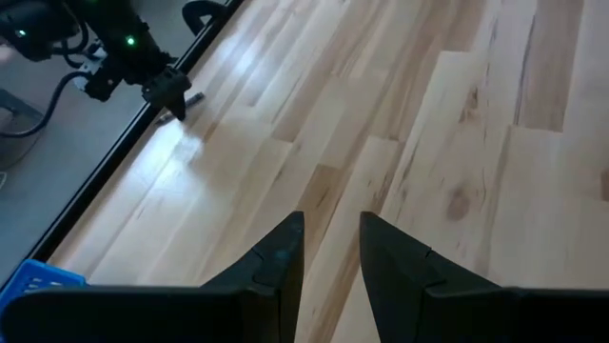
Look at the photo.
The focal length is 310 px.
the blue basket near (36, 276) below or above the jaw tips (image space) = below
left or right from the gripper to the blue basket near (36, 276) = left
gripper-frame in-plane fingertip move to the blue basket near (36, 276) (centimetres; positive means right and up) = (-31.3, -16.9)
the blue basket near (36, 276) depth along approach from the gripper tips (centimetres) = 18.4
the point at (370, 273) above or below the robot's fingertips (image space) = below
